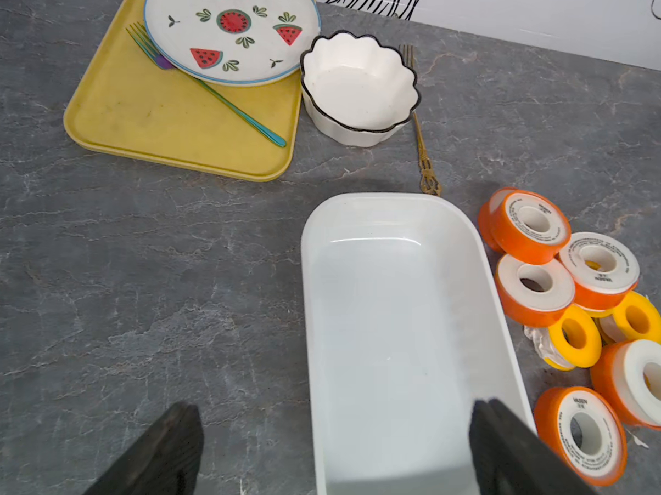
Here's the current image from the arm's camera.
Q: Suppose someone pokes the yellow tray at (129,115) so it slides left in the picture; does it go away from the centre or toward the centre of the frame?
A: Away from the centre.
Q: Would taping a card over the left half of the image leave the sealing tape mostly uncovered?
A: Yes.
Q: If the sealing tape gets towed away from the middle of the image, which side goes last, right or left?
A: Left.
